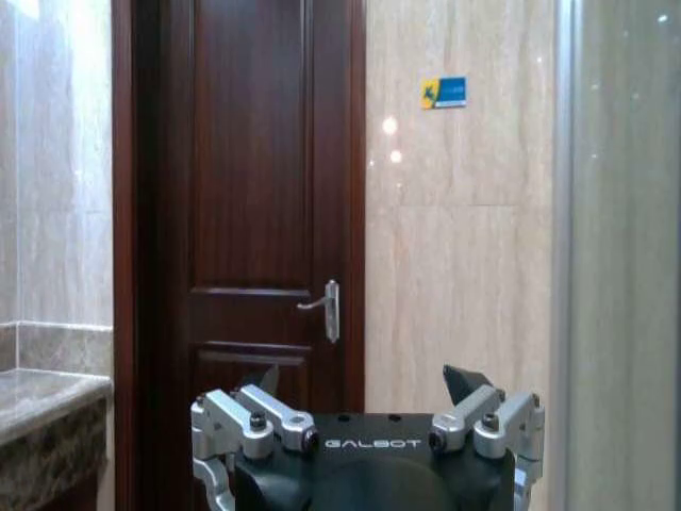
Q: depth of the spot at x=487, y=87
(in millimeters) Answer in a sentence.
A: The camera sees the spot at x=487, y=87 at a depth of 949 mm.
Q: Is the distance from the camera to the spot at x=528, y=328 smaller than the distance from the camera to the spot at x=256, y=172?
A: yep
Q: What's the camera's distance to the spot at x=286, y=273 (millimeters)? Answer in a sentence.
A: The spot at x=286, y=273 appears at a camera distance of 1145 mm.
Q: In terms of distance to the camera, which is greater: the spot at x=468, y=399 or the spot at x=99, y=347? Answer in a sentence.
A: For the spot at x=468, y=399 versus the spot at x=99, y=347, the deeper object is the spot at x=99, y=347.
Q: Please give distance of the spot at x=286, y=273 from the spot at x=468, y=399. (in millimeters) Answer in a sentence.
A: Measured point to point, the spot at x=286, y=273 and the spot at x=468, y=399 are 1025 mm apart.
